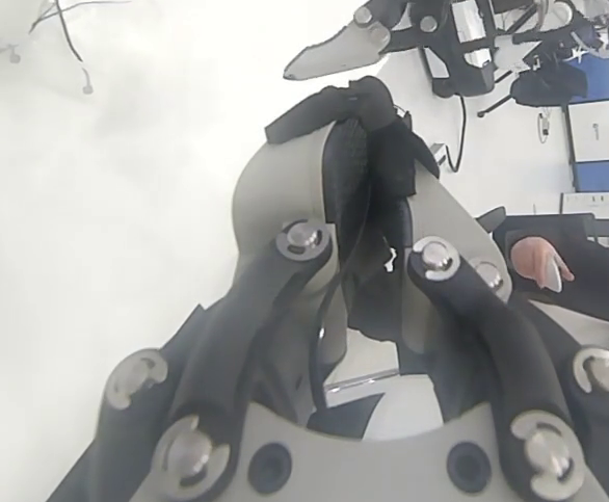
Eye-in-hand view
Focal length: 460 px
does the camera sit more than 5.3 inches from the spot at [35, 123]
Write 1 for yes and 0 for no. 1
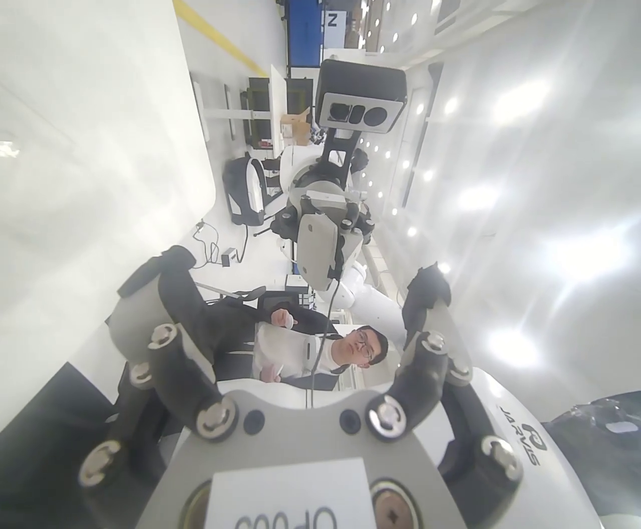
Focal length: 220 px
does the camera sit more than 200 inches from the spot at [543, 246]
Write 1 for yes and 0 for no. 0
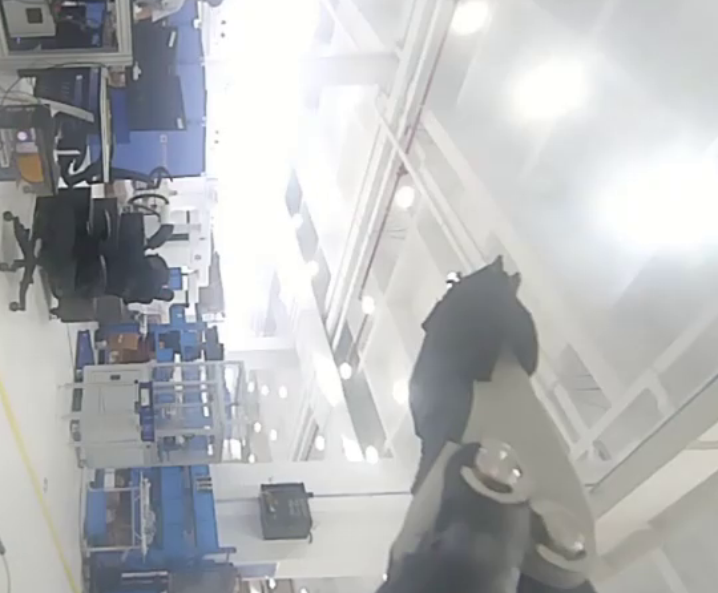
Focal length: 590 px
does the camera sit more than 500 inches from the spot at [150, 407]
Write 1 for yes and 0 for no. 0
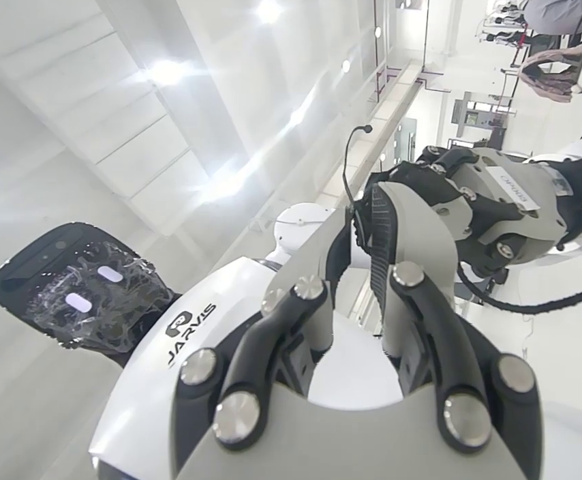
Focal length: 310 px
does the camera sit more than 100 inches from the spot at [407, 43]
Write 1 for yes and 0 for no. 1
